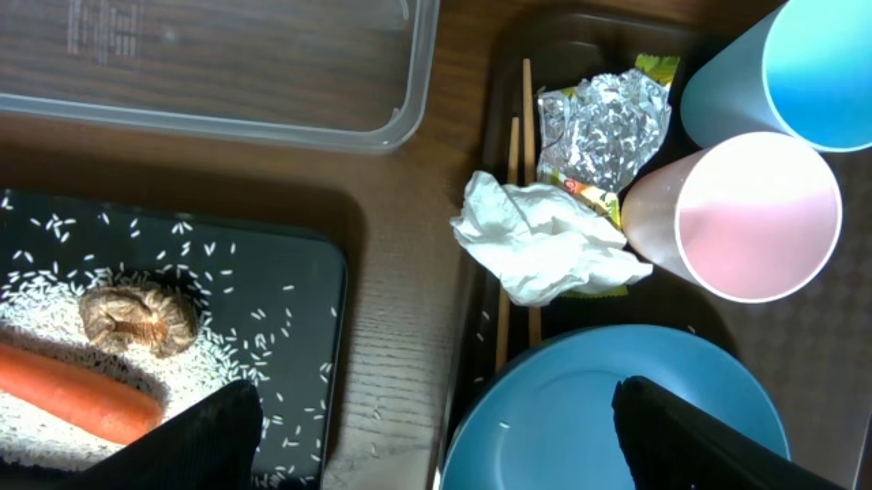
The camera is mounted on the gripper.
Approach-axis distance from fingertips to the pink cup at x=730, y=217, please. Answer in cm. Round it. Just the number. 16
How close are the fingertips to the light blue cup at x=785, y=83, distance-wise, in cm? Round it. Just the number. 28
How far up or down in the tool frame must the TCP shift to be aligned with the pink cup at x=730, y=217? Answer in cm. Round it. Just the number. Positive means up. -2
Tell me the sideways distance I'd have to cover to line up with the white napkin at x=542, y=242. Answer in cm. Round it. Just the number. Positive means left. -6
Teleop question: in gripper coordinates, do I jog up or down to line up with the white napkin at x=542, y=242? down
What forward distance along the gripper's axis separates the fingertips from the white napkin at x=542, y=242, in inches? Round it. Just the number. 6
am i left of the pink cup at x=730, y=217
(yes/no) Yes
